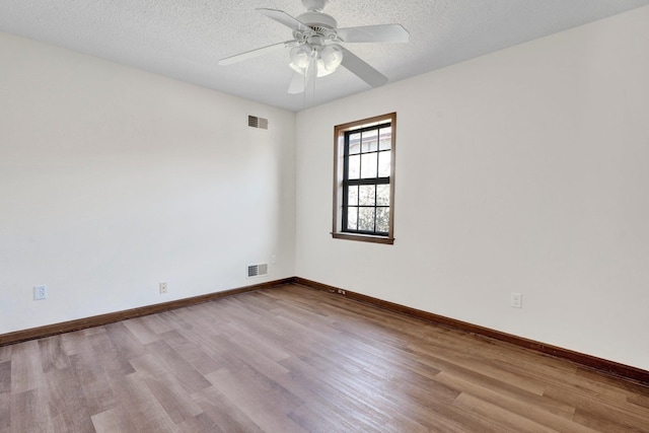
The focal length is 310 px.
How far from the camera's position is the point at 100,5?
2188mm

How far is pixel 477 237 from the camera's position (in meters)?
2.89

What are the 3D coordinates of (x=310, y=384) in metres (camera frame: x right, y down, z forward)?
(-0.09, 1.11, 2.06)

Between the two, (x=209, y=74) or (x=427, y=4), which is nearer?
(x=427, y=4)

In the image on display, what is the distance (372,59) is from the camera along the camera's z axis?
2.91 m

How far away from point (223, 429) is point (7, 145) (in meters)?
2.82

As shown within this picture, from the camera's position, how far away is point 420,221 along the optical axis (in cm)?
329

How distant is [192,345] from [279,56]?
8.72 feet

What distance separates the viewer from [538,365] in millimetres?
2340

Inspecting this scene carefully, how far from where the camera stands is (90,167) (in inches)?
115

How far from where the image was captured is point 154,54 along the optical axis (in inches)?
113

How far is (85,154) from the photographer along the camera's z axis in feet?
9.52

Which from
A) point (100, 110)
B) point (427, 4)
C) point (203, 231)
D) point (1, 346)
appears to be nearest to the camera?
point (427, 4)

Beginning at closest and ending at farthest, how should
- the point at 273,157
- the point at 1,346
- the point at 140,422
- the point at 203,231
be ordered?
the point at 140,422, the point at 1,346, the point at 203,231, the point at 273,157

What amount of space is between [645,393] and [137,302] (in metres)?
4.20

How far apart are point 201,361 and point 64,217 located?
1.84 metres

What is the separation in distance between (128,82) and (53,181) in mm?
1176

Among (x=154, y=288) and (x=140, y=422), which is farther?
(x=154, y=288)

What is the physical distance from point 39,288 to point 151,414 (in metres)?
1.85

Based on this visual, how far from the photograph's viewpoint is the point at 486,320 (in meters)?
2.85

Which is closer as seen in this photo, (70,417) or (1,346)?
(70,417)

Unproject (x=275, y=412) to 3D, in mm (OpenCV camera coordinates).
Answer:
(-281, 1119, 1784)

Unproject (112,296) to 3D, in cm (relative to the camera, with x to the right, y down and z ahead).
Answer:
(-210, 79, 308)
